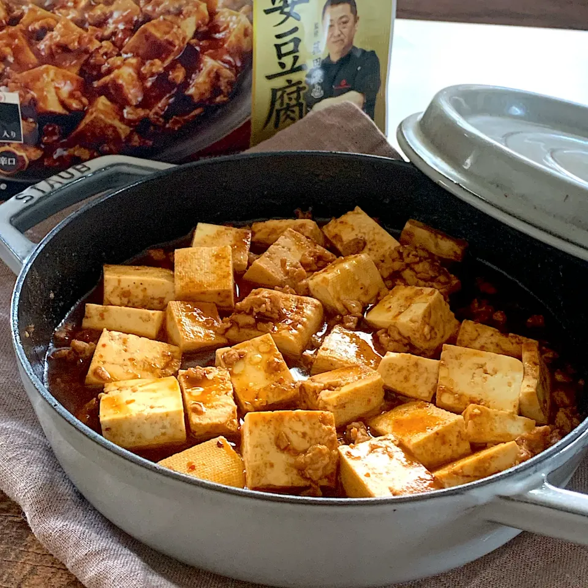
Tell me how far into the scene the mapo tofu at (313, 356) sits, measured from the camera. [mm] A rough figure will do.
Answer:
471
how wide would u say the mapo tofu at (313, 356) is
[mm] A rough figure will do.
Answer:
212
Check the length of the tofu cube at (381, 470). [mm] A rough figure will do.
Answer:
36
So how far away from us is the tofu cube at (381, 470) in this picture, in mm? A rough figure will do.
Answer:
400
